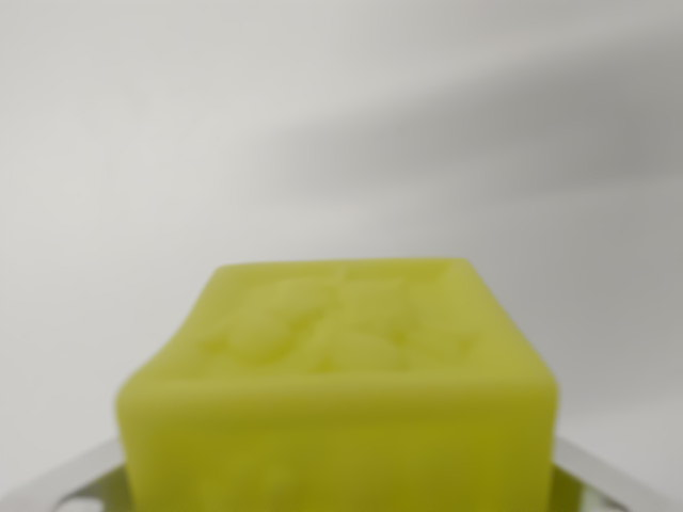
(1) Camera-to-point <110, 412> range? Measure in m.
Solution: 0.362 meters
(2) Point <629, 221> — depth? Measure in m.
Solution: 0.318 meters
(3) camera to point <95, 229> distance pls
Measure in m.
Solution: 0.328 meters
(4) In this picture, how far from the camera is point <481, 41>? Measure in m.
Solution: 0.293 meters
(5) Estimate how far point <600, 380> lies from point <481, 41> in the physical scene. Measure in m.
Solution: 0.221 meters
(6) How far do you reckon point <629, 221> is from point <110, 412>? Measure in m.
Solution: 0.348 meters
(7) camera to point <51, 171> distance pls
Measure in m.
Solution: 0.318 meters
